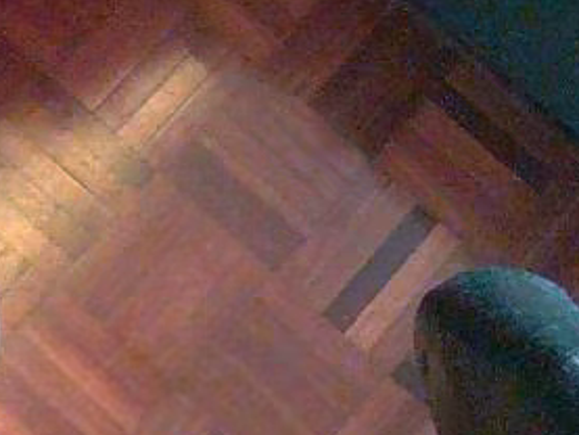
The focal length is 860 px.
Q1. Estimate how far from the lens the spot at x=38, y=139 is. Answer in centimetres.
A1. Depth: 66.9 cm.

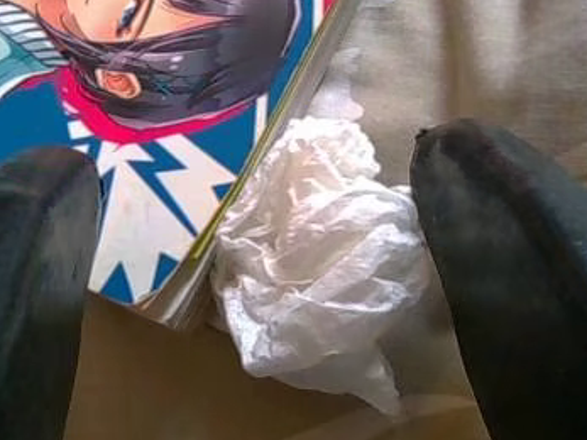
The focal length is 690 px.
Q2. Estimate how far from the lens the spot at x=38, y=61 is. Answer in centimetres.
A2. Depth: 13.3 cm.

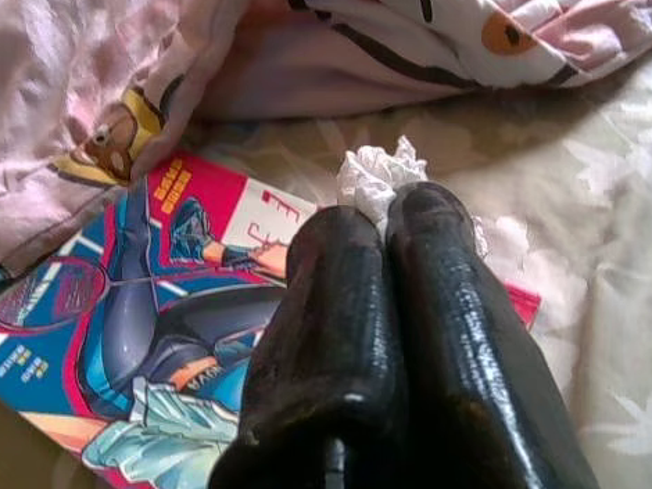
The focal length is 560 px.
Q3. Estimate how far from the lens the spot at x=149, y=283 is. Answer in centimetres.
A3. Depth: 25.7 cm.

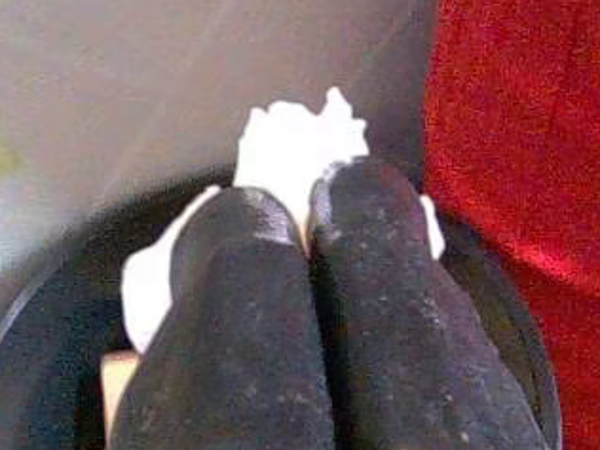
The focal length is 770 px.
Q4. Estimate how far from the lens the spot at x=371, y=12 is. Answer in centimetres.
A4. Depth: 45.2 cm.

